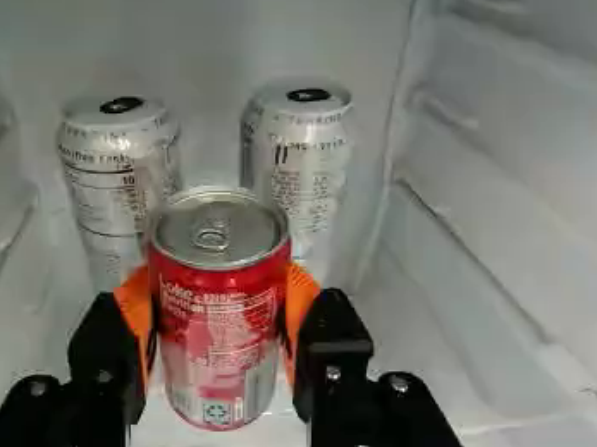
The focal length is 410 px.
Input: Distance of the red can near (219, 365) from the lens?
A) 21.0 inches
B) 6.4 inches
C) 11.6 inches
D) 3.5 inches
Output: B)
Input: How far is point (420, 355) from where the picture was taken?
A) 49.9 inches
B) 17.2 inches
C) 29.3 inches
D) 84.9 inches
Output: B)
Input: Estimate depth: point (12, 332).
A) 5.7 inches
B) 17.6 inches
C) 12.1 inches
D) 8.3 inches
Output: C)
